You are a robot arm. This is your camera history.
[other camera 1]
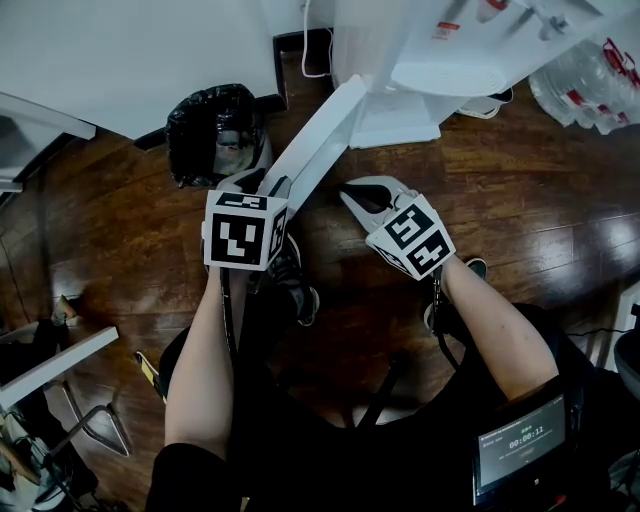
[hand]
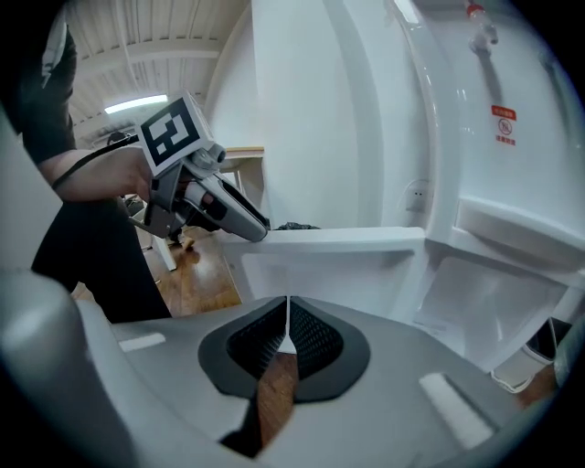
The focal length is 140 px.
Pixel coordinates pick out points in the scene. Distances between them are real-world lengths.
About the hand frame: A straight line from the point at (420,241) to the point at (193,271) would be 106.2 centimetres long.
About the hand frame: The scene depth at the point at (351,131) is 30.6 centimetres.
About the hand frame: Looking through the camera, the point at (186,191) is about 11.3 centimetres away.
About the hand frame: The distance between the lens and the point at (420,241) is 13.8 centimetres.
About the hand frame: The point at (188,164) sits 10.5 centimetres from the camera.
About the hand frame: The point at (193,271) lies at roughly 76.9 centimetres from the camera.
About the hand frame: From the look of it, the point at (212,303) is 54.0 centimetres from the camera.
